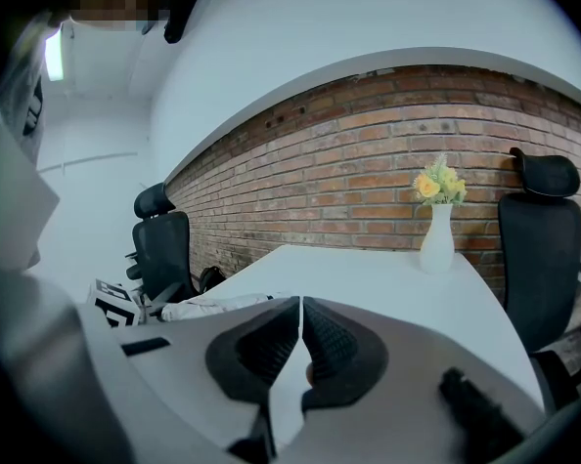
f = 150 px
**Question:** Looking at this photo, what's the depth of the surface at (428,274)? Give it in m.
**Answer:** 0.331 meters.

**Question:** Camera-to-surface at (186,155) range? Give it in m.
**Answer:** 0.927 meters.

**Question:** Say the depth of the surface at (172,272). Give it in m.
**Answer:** 0.730 meters.

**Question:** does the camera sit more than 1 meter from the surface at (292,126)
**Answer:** No.

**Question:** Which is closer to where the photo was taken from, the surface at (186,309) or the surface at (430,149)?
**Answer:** The surface at (186,309).

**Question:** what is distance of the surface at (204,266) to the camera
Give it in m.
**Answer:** 1.653 meters.

